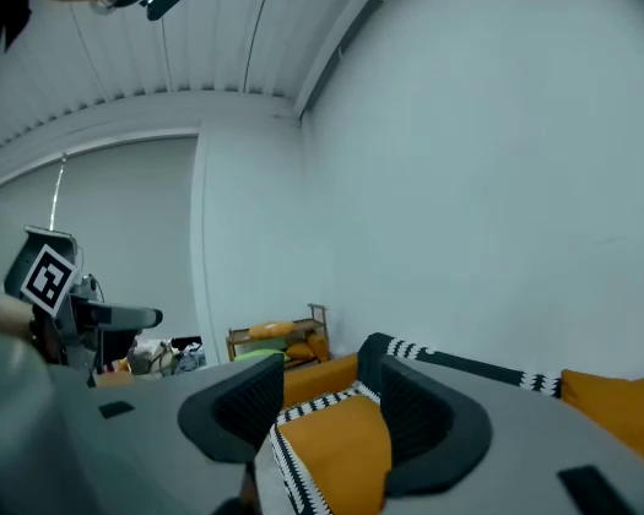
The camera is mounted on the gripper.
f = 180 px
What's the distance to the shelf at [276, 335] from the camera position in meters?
around 1.08 m
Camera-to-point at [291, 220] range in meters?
around 1.60 m
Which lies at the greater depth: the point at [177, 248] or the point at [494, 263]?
the point at [177, 248]
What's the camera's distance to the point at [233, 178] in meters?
around 1.46 m
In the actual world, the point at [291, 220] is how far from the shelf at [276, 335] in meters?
around 0.96 m
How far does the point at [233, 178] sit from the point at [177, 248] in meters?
around 0.74 m
